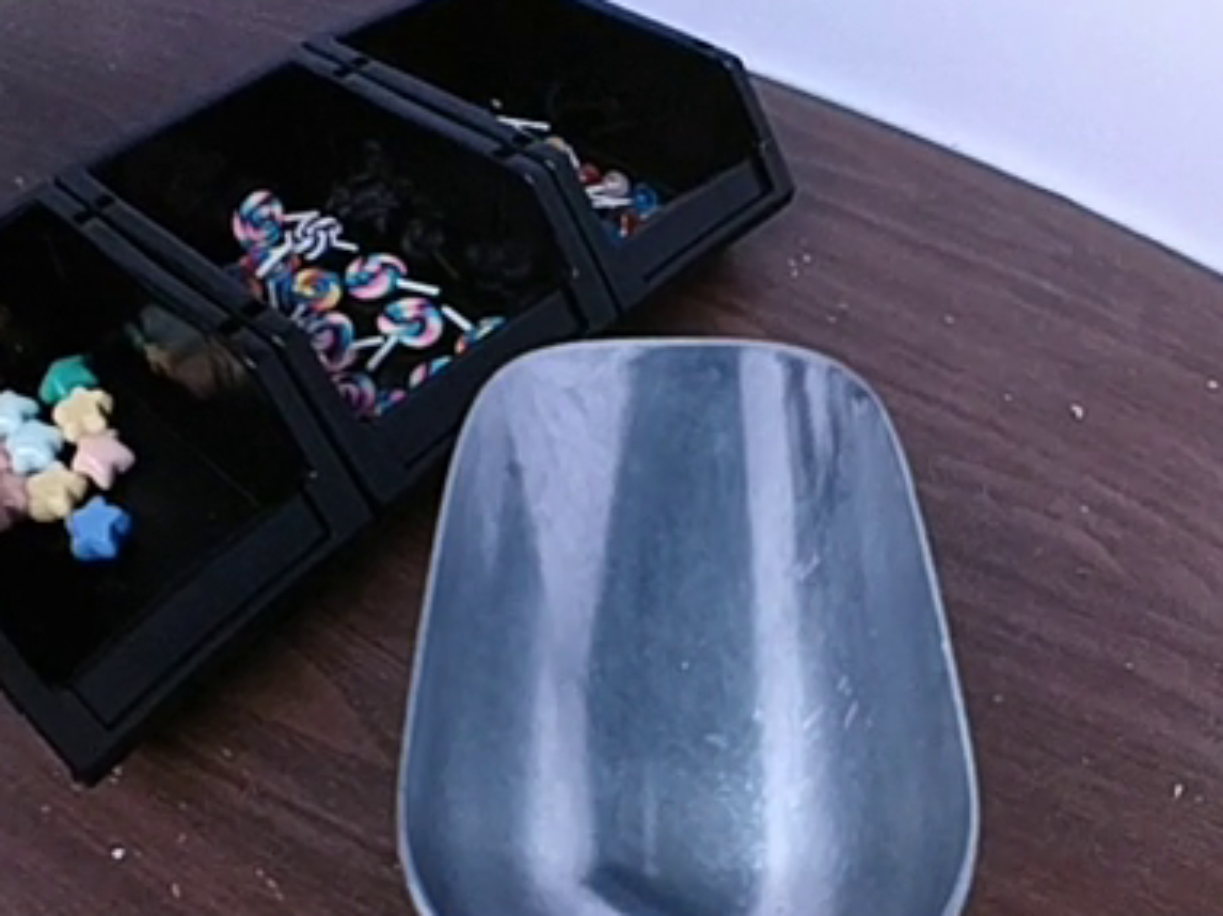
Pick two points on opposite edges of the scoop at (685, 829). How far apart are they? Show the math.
Physical span ≈ 5.8 cm
Edge pixels: (401, 829), (974, 829)
Span in the image = 974 − 401 = 573 px
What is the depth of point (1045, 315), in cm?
47.3
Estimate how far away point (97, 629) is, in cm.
31.9
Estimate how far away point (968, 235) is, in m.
0.50
